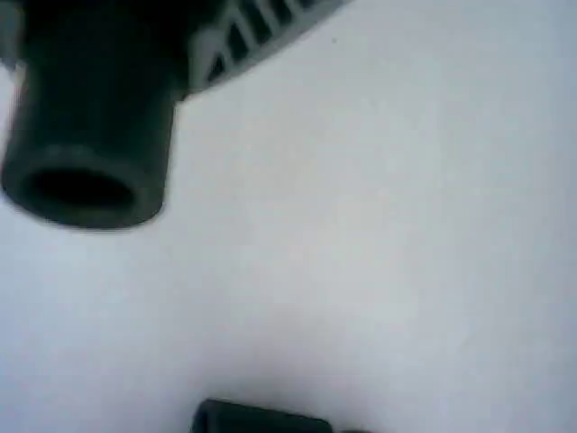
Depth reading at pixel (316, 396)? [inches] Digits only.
8.5
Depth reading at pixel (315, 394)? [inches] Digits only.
8.6
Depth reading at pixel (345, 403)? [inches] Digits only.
8.4
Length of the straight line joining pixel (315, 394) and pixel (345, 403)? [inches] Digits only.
0.6
